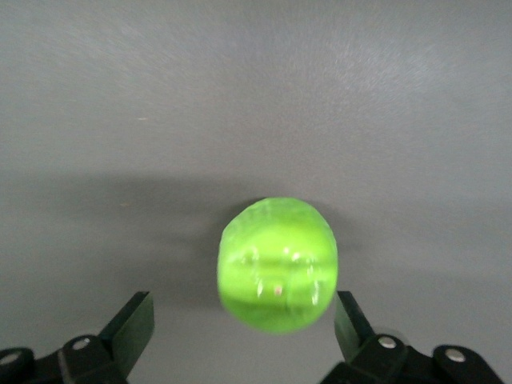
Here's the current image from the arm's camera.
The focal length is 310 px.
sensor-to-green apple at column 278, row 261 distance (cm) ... 15.2
